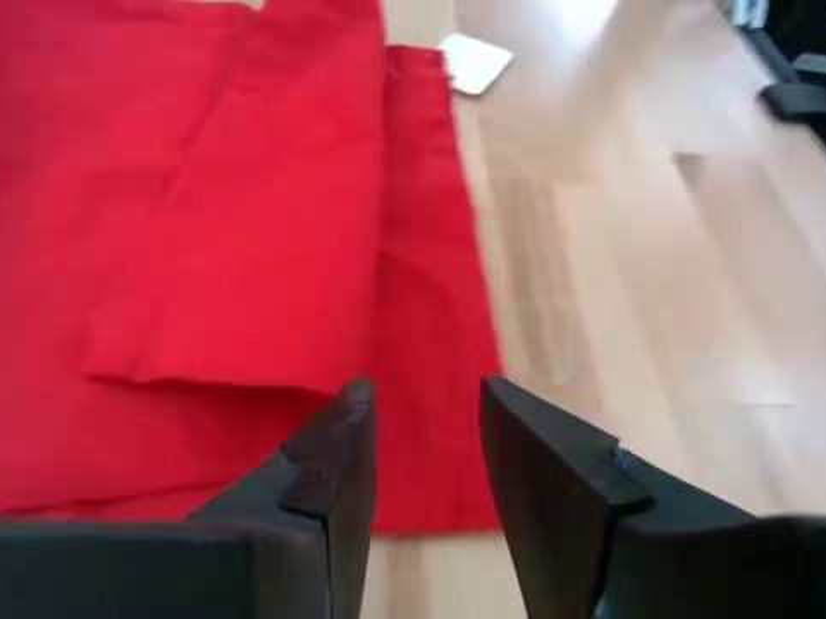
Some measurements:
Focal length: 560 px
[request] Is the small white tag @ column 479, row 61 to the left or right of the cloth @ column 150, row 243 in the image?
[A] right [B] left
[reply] [A]
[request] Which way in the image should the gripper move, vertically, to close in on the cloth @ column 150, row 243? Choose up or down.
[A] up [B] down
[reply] [A]
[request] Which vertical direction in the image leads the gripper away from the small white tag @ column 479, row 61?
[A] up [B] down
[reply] [B]
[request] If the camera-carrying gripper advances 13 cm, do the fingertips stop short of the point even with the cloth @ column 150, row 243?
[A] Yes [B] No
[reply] [B]
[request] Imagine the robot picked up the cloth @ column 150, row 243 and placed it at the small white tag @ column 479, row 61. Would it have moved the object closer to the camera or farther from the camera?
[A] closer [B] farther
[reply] [B]
